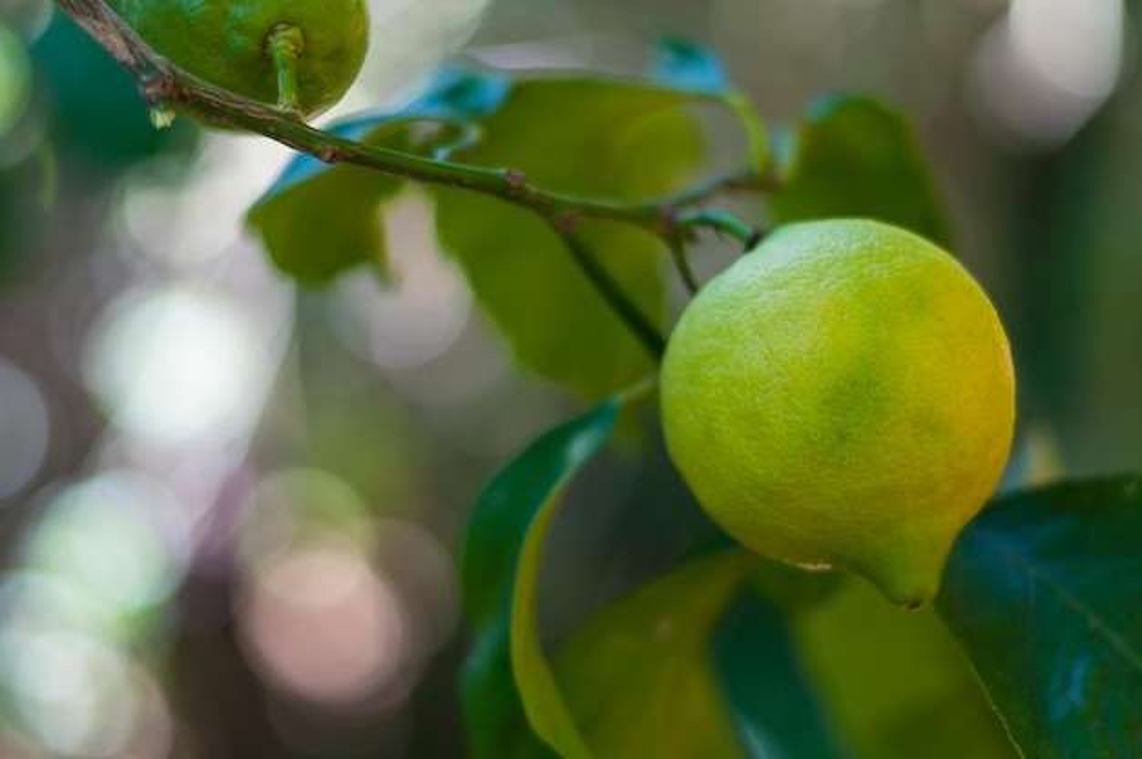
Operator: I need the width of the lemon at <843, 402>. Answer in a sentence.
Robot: The width across the lemon at <843, 402> works out to 2.6 in.
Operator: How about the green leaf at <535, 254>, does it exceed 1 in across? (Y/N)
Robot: Y.
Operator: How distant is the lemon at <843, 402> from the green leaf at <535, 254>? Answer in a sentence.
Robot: The distance separating the green leaf at <535, 254> and the lemon at <843, 402> is roughly 5.7 in.
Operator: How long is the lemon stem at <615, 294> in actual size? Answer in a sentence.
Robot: Judging from the image, the lemon stem at <615, 294> is about 1.2 in long.
